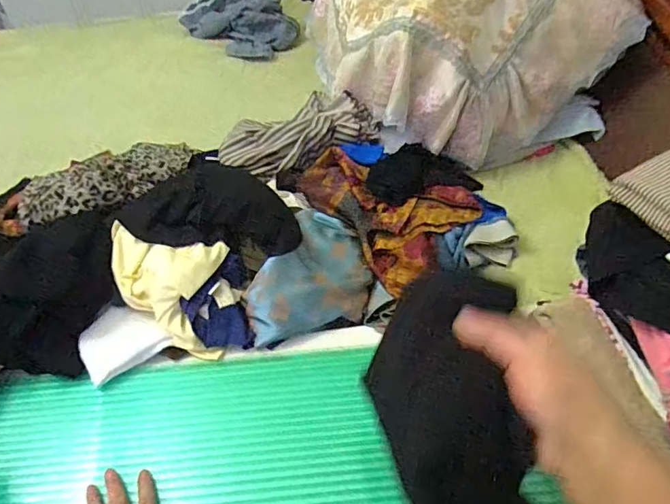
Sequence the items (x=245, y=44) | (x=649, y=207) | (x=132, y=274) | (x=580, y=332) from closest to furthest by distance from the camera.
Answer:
(x=649, y=207) < (x=580, y=332) < (x=132, y=274) < (x=245, y=44)

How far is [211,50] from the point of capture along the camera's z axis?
154.5 centimetres

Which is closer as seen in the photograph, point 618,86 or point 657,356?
point 657,356

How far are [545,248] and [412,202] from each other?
241mm

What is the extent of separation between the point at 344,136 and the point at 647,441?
2.256 ft

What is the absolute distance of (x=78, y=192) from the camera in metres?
0.766

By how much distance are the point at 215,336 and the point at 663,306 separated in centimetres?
51.5

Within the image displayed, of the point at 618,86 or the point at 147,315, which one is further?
the point at 618,86

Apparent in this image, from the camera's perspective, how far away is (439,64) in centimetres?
83.3

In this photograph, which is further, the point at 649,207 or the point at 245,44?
the point at 245,44

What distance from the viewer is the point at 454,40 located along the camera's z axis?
812mm

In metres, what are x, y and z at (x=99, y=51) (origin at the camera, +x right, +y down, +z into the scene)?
(-0.789, -0.671, 1.543)

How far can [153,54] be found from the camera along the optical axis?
1.534 meters

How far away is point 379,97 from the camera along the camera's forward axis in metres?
0.905

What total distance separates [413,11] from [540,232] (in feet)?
1.472

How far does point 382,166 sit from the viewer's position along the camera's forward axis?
0.910 meters

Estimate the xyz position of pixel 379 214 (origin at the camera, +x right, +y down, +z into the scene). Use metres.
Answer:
(0.073, -0.063, 0.798)

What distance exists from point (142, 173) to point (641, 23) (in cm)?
89.3

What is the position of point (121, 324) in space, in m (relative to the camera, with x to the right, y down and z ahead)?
(-0.311, 0.106, 0.689)

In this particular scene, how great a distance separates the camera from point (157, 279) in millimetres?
662

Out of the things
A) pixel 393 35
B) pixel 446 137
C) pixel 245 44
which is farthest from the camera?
pixel 245 44

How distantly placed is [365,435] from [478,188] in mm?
579

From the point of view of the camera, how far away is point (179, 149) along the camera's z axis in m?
1.090
